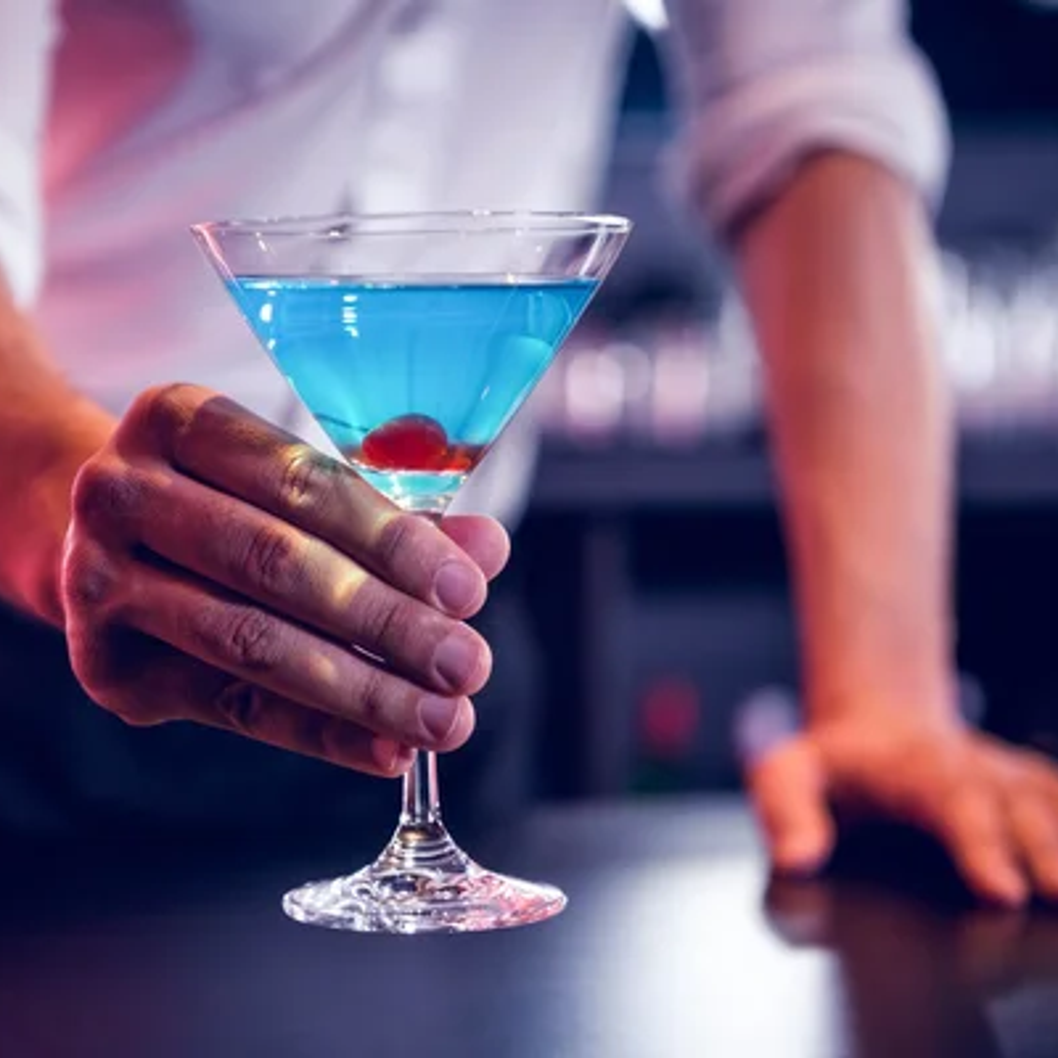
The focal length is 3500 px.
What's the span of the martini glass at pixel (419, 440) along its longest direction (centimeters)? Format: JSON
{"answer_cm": 17.5}
